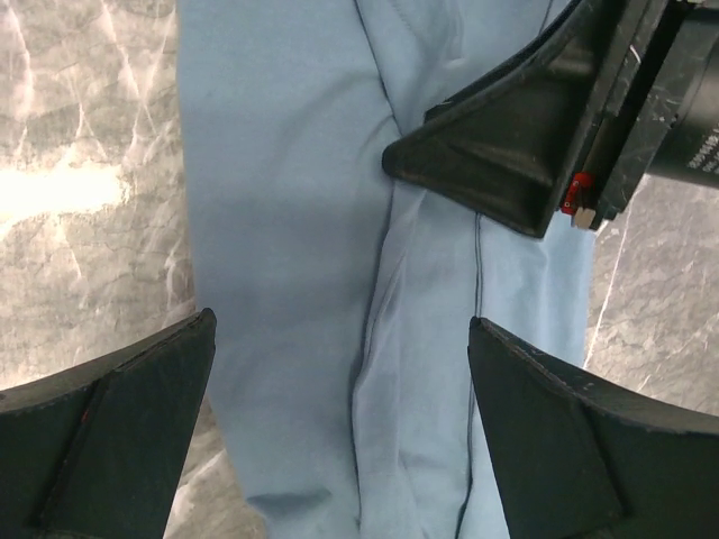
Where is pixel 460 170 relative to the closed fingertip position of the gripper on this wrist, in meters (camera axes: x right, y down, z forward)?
(0.050, -0.061, 0.039)

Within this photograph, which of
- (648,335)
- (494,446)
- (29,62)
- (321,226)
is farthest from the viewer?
(648,335)

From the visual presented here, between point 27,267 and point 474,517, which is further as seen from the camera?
point 474,517

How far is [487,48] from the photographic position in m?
0.259

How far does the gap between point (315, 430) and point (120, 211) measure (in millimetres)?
146

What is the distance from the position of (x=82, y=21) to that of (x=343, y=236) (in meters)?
0.144

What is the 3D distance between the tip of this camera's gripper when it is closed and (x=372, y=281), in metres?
0.096

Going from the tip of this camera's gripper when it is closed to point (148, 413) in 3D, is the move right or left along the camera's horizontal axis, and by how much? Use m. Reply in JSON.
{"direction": "left", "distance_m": 0.044}

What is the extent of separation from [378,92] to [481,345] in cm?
15.6

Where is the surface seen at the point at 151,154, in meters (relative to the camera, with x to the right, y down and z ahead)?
(-0.090, -0.051, 0.190)

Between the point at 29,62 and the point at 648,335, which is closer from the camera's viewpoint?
the point at 29,62

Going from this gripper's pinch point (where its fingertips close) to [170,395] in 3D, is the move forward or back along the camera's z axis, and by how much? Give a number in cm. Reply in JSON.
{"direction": "back", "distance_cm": 3.4}

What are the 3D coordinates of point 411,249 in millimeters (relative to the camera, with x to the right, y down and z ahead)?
(31, -13, 252)

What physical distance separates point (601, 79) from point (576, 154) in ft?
0.083

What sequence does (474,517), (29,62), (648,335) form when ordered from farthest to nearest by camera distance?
(648,335)
(474,517)
(29,62)

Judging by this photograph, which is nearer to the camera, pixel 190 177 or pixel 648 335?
pixel 190 177

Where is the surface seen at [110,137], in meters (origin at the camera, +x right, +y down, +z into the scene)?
(-0.104, -0.057, 0.183)

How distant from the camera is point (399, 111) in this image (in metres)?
0.238

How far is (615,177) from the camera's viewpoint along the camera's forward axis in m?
0.158

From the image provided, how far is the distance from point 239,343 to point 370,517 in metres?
0.136

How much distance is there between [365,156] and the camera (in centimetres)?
23.3

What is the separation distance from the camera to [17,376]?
0.584ft

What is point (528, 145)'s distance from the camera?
16.8 cm

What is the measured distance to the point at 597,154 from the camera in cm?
16.5

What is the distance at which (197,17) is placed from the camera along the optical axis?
7.55 inches

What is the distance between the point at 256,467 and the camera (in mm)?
226

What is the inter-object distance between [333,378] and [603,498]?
0.181m
